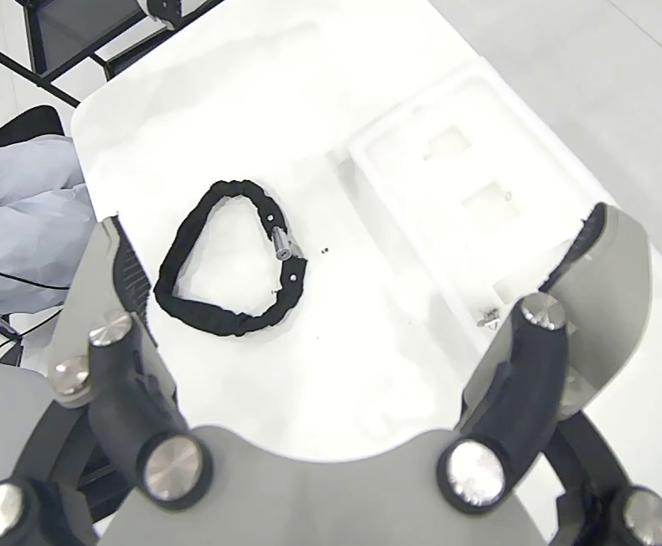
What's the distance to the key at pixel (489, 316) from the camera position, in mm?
Depth: 424 millimetres.
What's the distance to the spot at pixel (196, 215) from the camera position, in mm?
Depth: 542 millimetres.
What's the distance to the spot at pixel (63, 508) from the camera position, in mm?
Depth: 80 millimetres.
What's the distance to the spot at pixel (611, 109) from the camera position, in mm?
Depth: 988 millimetres.
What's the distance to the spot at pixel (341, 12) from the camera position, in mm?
Depth: 540 millimetres.
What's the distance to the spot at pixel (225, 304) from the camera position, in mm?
Depth: 543 millimetres.
